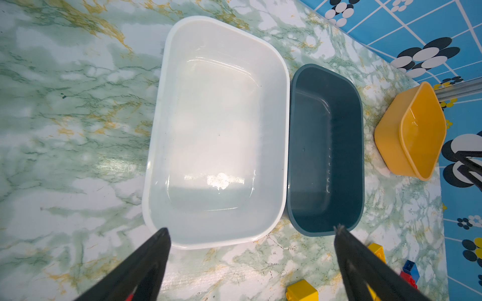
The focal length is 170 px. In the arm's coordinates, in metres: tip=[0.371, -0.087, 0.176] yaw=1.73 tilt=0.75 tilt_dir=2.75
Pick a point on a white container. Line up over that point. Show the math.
White container: at (215, 195)
Where the gripper would land: (199, 196)
Error right in the image ~ 0.022 m
Error up in the image ~ 0.000 m
Image right, in the arm's axes = (cos(yaw), sin(yaw)) = (cos(1.73), sin(1.73)) = (-0.159, 0.987)
Image up, in the arm's axes = (-sin(yaw), cos(yaw)) = (-0.987, -0.159)
Move = error right * image right + error up * image up = 0.022 * (-0.159, 0.987) + 0.000 * (-0.987, -0.159) = (-0.003, 0.022) m
Target = tip + move = (0.371, -0.087) + (-0.003, 0.022) = (0.368, -0.065) m
Length of the move = sqrt((-0.003)**2 + 0.022**2) = 0.022 m
Lined up already (within 0.02 m)? 0.022 >= 0.02, so no
